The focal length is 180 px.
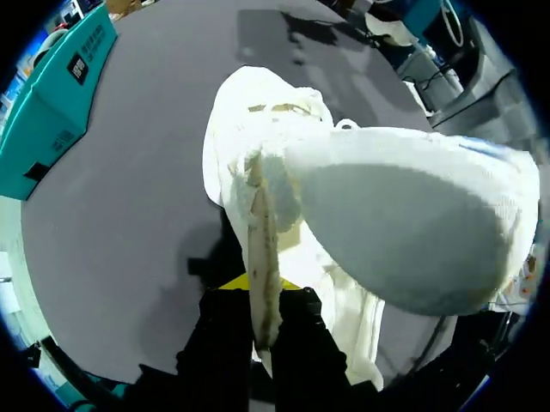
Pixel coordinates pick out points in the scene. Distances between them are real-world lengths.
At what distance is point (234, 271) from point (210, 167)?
0.336 feet

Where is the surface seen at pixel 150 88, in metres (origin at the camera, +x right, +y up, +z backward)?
(-0.164, 0.162, -0.173)

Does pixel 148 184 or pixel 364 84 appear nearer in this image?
pixel 148 184

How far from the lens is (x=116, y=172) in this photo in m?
0.16

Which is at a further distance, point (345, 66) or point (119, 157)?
point (345, 66)

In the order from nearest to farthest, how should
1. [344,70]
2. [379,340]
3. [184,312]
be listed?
[184,312], [379,340], [344,70]

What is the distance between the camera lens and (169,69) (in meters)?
0.18

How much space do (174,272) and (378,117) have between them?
0.33 metres

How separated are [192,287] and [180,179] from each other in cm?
10.8

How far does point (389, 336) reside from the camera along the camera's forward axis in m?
0.18

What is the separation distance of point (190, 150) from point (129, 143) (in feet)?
0.29

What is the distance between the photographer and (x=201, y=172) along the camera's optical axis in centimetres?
17.0

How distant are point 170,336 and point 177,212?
0.14m

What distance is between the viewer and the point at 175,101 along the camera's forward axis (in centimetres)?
17.5

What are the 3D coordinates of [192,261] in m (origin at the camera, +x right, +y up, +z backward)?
(-0.075, -0.054, -0.159)

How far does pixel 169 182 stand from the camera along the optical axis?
165 mm

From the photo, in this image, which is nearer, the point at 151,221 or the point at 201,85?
the point at 151,221

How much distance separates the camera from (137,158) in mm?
162

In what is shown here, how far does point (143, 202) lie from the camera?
15.8 cm

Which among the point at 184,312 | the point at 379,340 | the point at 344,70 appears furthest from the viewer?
the point at 344,70

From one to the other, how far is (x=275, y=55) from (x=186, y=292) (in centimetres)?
32.9

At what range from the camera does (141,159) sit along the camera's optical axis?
0.16 metres

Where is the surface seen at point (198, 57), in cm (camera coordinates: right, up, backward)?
(-10.6, 22.1, -18.7)
